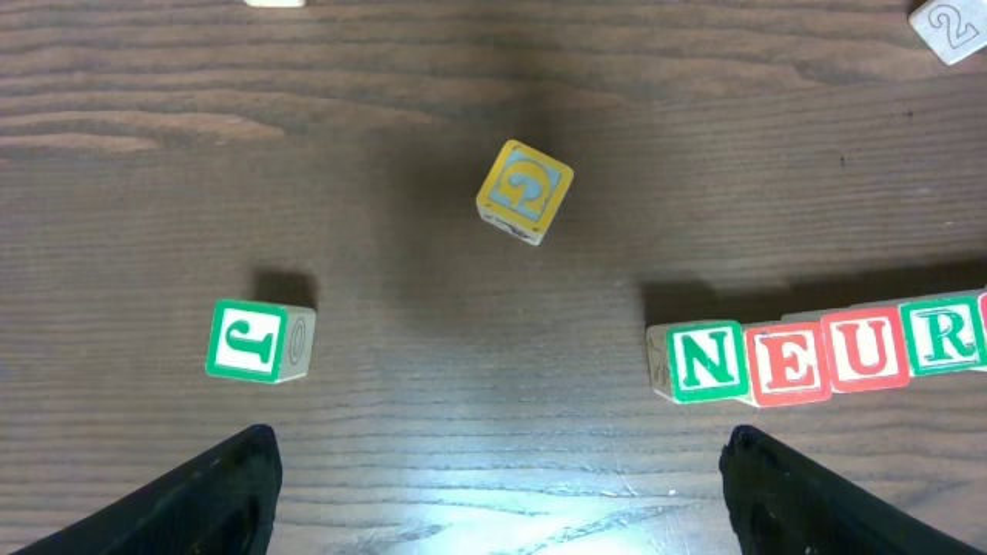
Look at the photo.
[request] If you had to point to where the pale-sided cube at column 262, row 338 isn't, would you point right or left of centre?
[reply] Right.
[request] For a viewer looking at a mirror reflection of this photo, which item sits on the left-hand side, the pale-sided cube at column 262, row 338 or the green cube at column 944, row 324?
[reply] The green cube.
[request] To swap the places of the yellow-faced cube at column 526, row 185 and the green cube at column 944, row 324, which way in the image must the green cube at column 944, row 324 move, left or right?
[reply] Left.
[request] In a NumPy image array indexed as img[row, col] with row 0 at the top, is the row index of the pale-sided cube at column 262, row 338 smaller than that of the yellow-faced cube at column 526, row 185?
[reply] No.
